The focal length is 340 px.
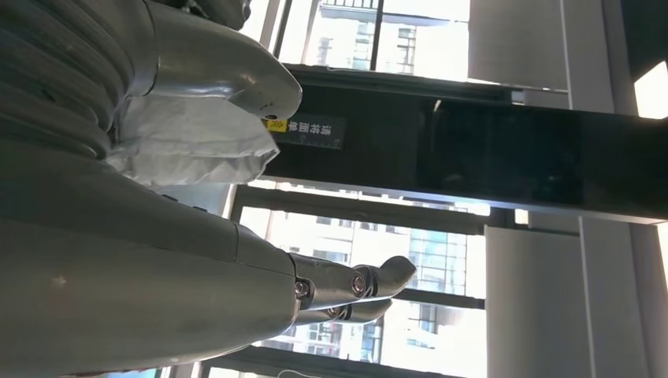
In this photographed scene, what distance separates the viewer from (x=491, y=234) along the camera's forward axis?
1760 millimetres

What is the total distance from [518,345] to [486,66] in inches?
56.75

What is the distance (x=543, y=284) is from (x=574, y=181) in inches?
59.81

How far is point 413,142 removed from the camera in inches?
16.76

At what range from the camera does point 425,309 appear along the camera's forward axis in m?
2.020

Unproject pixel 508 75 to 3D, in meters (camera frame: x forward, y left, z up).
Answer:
(1.819, -0.945, 0.631)

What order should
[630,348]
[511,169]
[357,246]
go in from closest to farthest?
[511,169], [630,348], [357,246]

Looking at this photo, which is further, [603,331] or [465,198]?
[603,331]

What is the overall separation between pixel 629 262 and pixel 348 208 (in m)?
1.456

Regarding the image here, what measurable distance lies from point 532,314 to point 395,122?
1618 millimetres

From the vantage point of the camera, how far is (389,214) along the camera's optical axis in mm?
2179

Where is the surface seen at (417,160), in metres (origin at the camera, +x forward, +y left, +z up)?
(0.422, -0.104, 0.040)

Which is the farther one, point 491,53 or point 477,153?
point 491,53

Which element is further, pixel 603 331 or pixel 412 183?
pixel 603 331

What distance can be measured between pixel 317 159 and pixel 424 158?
13.6cm

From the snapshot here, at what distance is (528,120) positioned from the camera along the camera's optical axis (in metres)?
0.412

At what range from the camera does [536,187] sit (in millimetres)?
402

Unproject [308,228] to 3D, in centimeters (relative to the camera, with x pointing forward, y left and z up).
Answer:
(235.1, 17.6, -25.1)

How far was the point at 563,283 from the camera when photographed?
1.630 meters

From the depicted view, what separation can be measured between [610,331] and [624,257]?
0.342 m

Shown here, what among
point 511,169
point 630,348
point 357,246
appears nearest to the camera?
point 511,169

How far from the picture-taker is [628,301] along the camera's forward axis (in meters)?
1.488

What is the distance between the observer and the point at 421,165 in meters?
0.421
